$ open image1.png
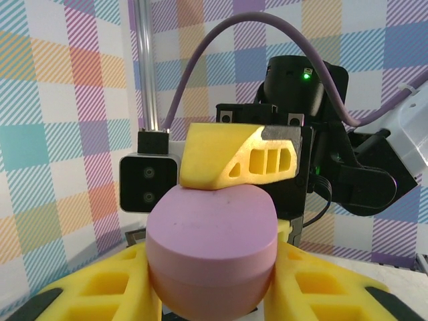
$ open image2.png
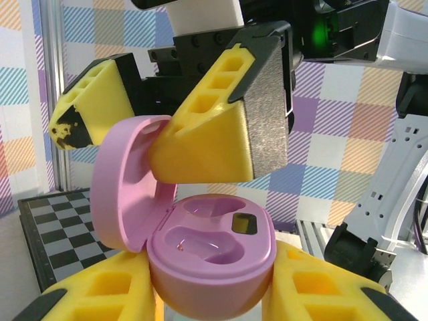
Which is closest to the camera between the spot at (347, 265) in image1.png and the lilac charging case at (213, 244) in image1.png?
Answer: the lilac charging case at (213, 244) in image1.png
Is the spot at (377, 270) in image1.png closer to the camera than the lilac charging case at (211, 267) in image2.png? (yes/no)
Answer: no
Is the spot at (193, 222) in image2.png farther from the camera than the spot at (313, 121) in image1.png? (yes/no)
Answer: no
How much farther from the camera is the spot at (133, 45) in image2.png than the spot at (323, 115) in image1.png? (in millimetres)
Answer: 481 mm
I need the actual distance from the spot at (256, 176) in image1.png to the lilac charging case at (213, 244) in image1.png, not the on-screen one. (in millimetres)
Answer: 50 mm
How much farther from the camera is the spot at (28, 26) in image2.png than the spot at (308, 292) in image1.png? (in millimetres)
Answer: 598 mm
